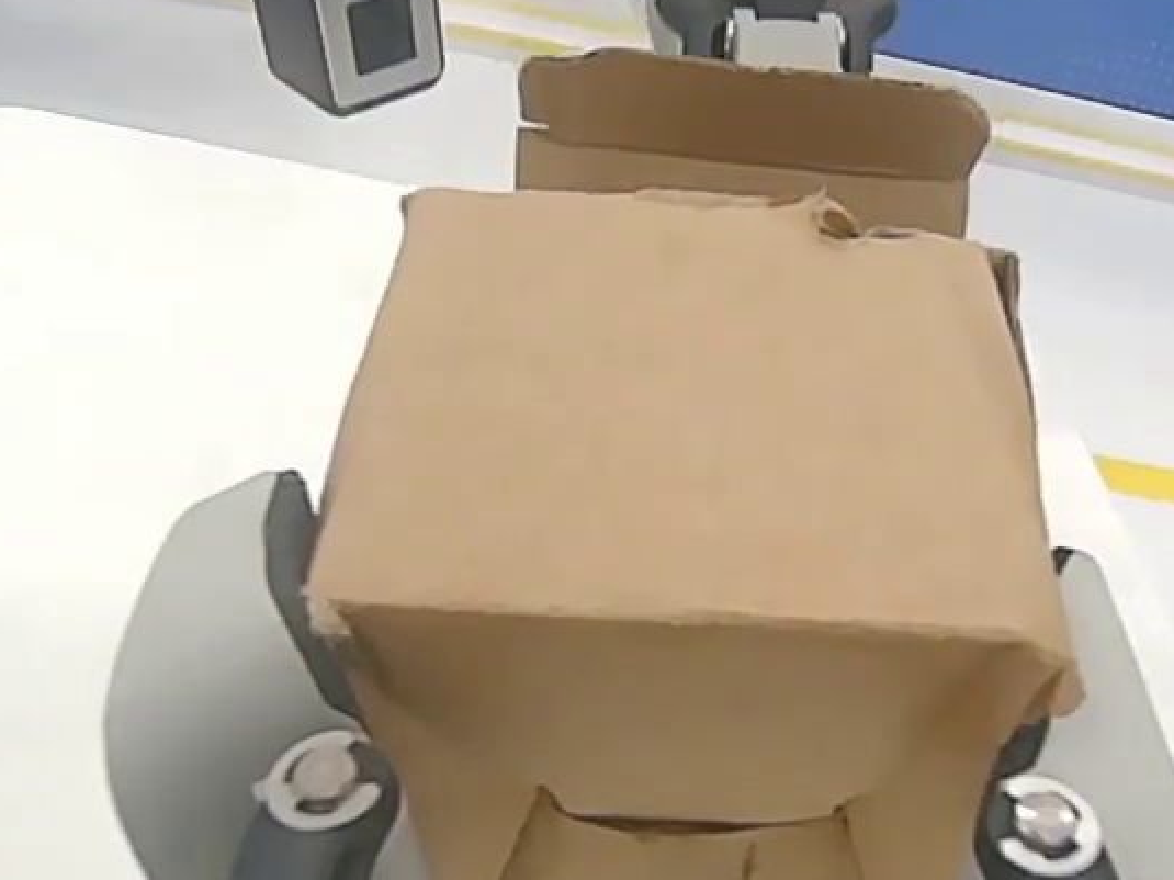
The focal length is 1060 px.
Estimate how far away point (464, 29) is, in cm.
274.2
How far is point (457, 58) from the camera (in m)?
2.56
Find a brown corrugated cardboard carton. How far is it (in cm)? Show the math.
Location: (685, 598)
Opposite edges: (310, 577), (1062, 613)
Size in pixels = √((1062 - 310)² + (613 - 577)²) = 753 px
Real size ≈ 6.8 cm
Depth = focal length × real size / size in pixels = 1060 × 6.8 / 753 = 9.6 cm
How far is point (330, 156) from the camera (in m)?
2.05
